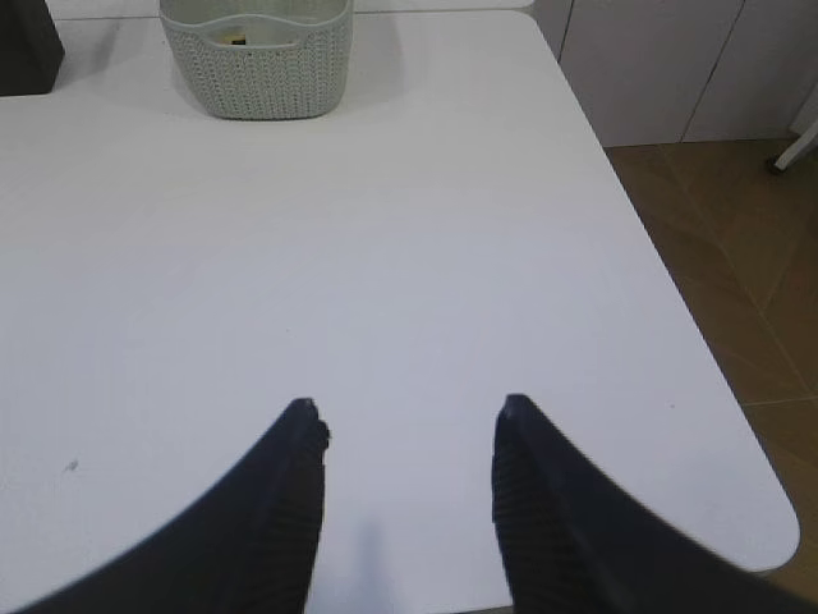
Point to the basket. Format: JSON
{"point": [260, 63]}
